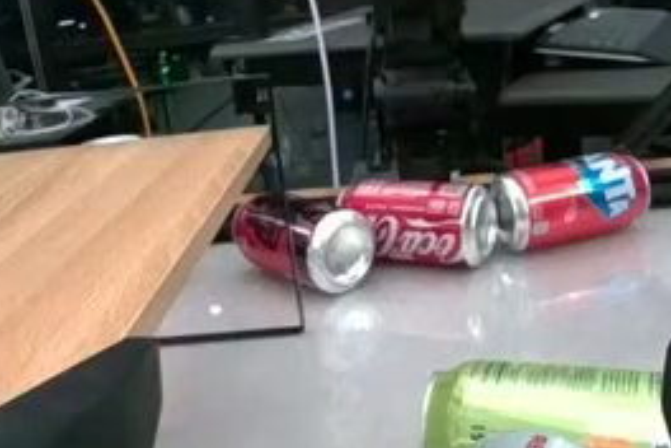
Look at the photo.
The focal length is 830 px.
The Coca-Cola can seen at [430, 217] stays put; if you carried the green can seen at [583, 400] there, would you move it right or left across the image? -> left
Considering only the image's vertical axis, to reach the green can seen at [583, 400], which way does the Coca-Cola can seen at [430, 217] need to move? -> down
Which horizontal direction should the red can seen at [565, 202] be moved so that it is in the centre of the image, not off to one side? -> left
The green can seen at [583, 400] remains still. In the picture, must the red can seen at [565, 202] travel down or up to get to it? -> down
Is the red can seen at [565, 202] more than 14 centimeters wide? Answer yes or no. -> No
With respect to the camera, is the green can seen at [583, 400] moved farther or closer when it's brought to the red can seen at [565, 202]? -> farther
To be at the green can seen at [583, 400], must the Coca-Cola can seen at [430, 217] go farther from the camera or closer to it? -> closer
